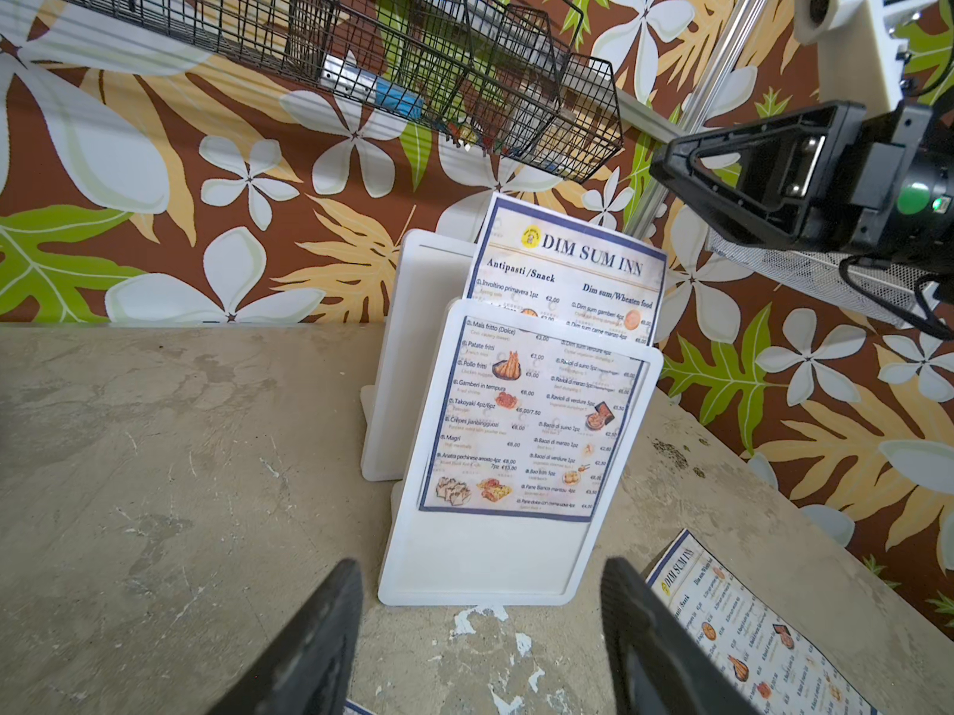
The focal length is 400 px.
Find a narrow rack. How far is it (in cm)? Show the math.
Location: (476, 563)
Endpoints: (485, 604), (558, 322)
Size in the image = sqrt((558 - 485)**2 + (604 - 322)**2) = 291 px
Physical size ~ 21.8 cm
Distance = focal length * physical size / size in the image = 400 * 21.8 / 291 = 30.0 cm
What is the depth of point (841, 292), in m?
0.54
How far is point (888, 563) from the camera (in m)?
0.59
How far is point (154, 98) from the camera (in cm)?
37.1
